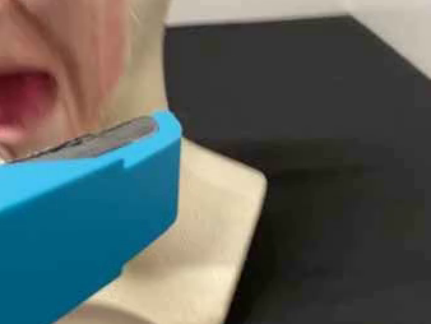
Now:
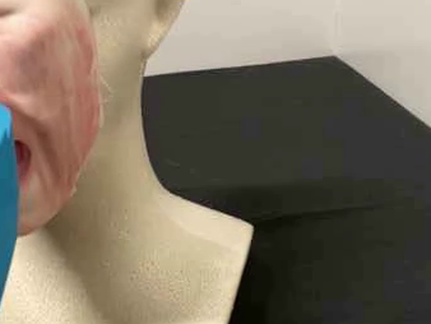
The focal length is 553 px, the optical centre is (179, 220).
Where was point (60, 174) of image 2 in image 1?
[85, 107]
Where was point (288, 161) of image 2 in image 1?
[302, 117]
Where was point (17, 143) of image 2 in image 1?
[44, 73]
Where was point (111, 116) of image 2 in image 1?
[136, 53]
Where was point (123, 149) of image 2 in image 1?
[145, 89]
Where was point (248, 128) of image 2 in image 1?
[262, 83]
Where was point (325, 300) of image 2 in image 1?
[336, 252]
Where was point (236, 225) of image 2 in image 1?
[251, 174]
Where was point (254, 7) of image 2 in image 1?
out of view
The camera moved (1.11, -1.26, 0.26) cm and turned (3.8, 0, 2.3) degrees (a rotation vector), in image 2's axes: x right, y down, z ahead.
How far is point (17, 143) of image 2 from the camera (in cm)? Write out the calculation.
Match in image 1: (44, 73)
Lens distortion: small
Without the rotation = (44, 73) rotated by (-3.8, 0, -2.3) degrees = (41, 117)
Parallax in y = 117 − 143 = -26 px
Pixels from centre = 117 − 220 = -103 px
Depth = (focal length × move down − pixels from centre × move ahead) / parallax = (553 × (-1.26) − (-103) × 0.26) / (-26) = (-696.78 − (-26.78)) / (-26) = -670 / (-26) = 25.8 cm
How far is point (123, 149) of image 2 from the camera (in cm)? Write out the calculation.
Match in image 1: (145, 89)
Lens distortion: small
Without the rotation = (145, 89) rotated by (-3.8, 0, -2.3) degrees = (141, 129)
Parallax in y = 129 − 149 = -20 px
Pixels from centre = 129 − 220 = -91 px
Depth = (focal length × move down − pixels from centre × move ahead) / parallax = (553 × (-1.26) − (-91) × 0.26) / (-20) = (-696.78 − (-23.66)) / (-20) = -673.12 / (-20) = 33.7 cm
